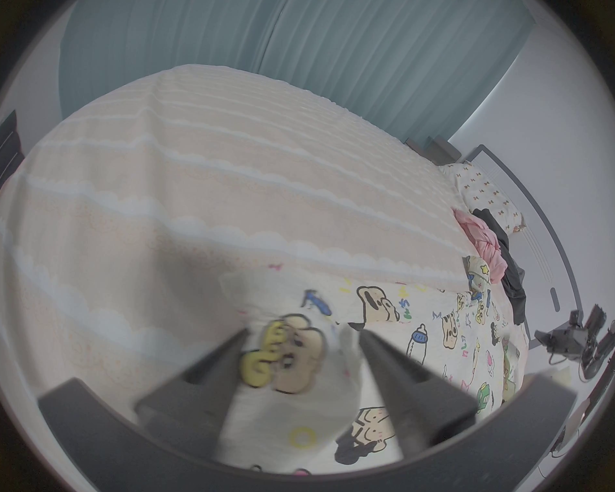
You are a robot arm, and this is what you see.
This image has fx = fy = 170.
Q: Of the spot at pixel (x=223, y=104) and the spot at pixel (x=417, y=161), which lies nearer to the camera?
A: The spot at pixel (x=223, y=104)
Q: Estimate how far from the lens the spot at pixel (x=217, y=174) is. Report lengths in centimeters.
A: 12.8 cm
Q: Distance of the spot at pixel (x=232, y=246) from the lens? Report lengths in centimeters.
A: 10.0 cm
